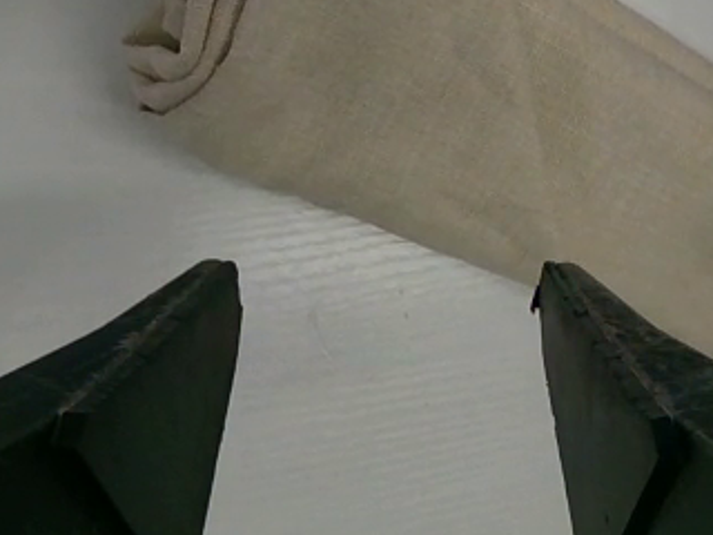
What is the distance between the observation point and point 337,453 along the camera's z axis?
0.293 meters

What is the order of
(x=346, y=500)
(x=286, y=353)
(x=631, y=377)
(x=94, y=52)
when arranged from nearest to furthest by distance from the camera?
(x=631, y=377) < (x=94, y=52) < (x=286, y=353) < (x=346, y=500)

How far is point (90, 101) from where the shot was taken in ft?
0.755

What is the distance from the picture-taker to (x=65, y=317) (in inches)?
9.66

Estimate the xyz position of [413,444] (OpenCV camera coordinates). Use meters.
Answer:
(0.020, 0.060, 0.303)

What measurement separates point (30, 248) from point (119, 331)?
136mm

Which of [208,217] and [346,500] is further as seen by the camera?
[346,500]

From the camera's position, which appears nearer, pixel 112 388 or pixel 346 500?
pixel 112 388

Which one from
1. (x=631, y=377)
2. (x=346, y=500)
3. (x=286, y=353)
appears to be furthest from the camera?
(x=346, y=500)

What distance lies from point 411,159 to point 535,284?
0.077m

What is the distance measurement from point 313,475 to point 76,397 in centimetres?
20.7

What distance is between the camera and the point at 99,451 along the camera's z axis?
0.294ft

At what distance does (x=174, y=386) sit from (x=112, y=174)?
136mm

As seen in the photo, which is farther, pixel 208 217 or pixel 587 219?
pixel 587 219

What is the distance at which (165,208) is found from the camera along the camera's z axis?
24.7 cm

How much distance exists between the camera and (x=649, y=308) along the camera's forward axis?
12.21 inches

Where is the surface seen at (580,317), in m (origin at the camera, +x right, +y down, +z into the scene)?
(0.029, 0.006, 0.113)

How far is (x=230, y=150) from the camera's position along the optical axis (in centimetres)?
23.2

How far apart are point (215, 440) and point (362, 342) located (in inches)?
5.83

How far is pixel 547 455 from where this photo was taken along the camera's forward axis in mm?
328

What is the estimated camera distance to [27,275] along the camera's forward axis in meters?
0.238

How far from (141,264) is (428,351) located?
0.100m

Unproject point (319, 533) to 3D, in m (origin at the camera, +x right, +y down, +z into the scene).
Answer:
(-0.012, 0.087, 0.299)
